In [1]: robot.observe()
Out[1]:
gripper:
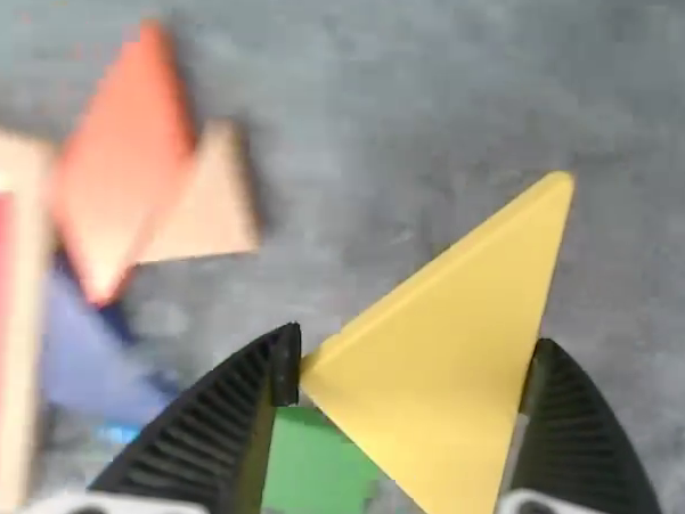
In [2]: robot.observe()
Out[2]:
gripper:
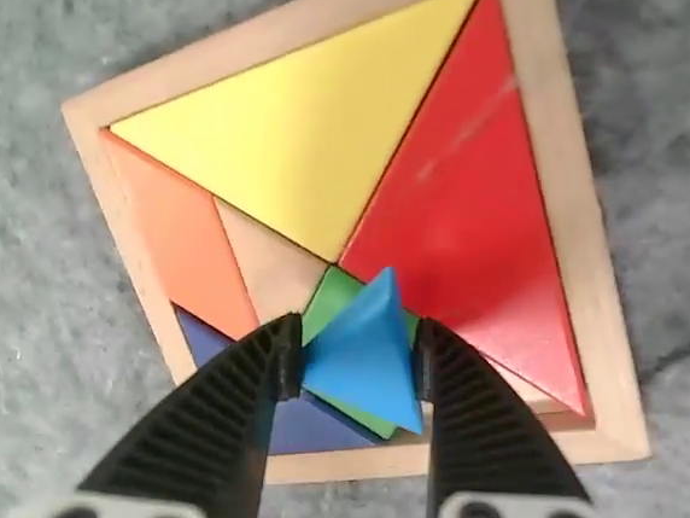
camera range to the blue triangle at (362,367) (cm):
12
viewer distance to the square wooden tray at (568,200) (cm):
11
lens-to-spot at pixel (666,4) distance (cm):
10
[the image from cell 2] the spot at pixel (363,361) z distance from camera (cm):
12
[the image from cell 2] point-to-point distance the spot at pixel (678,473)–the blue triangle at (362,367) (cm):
8
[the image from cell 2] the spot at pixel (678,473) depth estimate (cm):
13
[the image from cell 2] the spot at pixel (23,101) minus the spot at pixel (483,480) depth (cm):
8
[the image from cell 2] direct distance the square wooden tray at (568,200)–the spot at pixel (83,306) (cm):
16
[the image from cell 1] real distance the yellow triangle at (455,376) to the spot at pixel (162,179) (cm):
9
